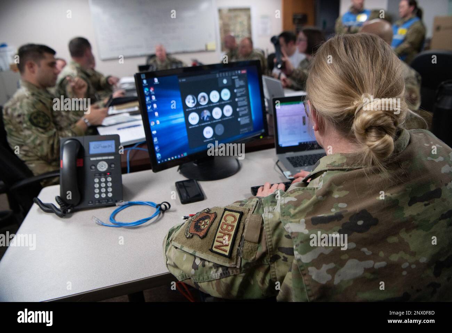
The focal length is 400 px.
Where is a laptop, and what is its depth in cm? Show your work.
Location: (295, 135)
Endpoints: (285, 97), (303, 169)
Size in pixels = √((303 − 285)² + (169 − 97)²) = 74 px
Physical size ≈ 28.0 cm
Distance = focal length × physical size ÷ size in pixels = 400 × 28.0 ÷ 74 = 151.4 cm
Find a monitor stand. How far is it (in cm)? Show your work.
Location: (210, 168)
Endpoints: (180, 171), (239, 165)
Size in pixels = √((239 − 180)² + (171 − 165)²) = 59 px
Physical size ≈ 22.5 cm
Distance = focal length × physical size ÷ size in pixels = 400 × 22.5 ÷ 59 = 152.5 cm
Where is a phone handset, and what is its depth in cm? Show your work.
Location: (69, 172)
Endpoints: (69, 204), (70, 139)
Size in pixels = √((70 − 69)² + (204 − 139)²) = 65 px
Physical size ≈ 20.6 cm
Distance = focal length × physical size ÷ size in pixels = 400 × 20.6 ÷ 65 = 126.8 cm
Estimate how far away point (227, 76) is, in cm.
143.4
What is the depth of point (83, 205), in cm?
126.6
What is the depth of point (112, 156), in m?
1.301
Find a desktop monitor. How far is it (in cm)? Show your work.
Location: (200, 115)
Endpoints: (146, 139), (262, 89)
Size in pixels = √((262 − 146)² + (139 − 89)²) = 126 px
Physical size ≈ 44.4 cm
Distance = focal length × physical size ÷ size in pixels = 400 × 44.4 ÷ 126 = 141.0 cm
